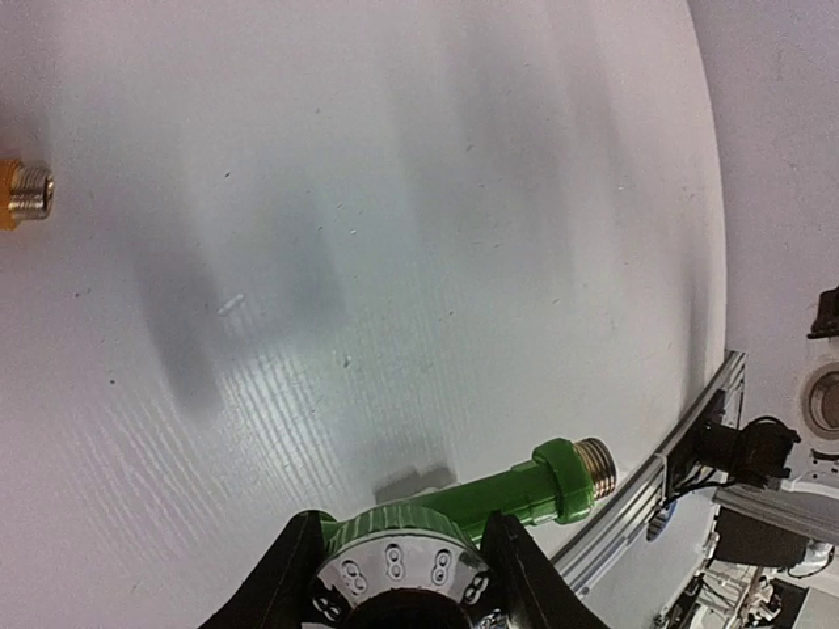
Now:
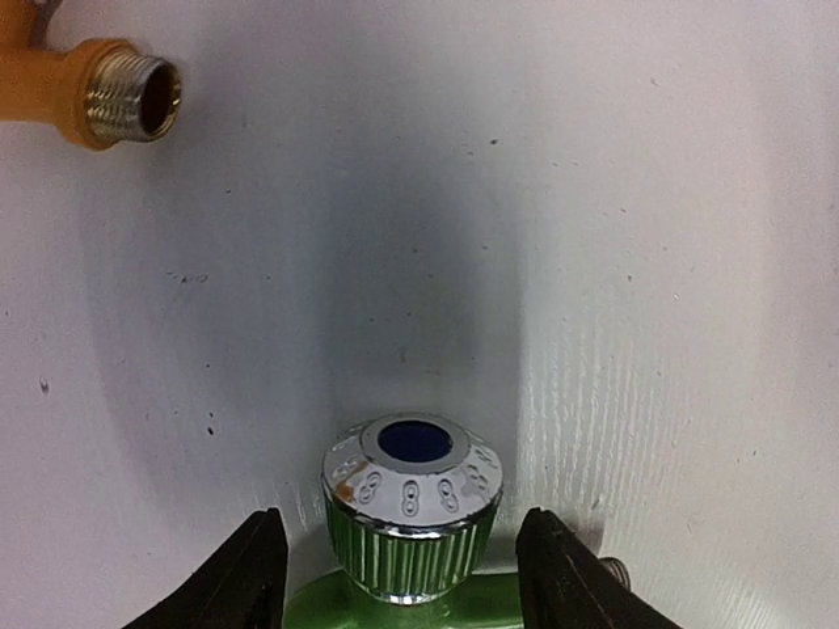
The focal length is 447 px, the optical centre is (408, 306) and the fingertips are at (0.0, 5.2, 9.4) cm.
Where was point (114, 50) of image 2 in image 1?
[18, 166]
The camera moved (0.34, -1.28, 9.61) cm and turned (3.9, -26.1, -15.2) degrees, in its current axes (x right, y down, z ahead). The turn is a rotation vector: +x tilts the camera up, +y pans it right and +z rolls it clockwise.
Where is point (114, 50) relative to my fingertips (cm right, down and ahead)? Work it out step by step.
Same point in image 1: (18, 166)
Lens distortion: too large to triangulate
Depth ≈ 7.4 cm
Right of the camera ≈ -6.6 cm
Down from the camera ≈ -5.8 cm
From the fingertips = (right, down, depth) - fingertips = (-6.6, -5.8, 7.4) - (0.0, 5.2, 9.4) = (-6.6, -11.0, -2.0) cm
Between the fingers? no
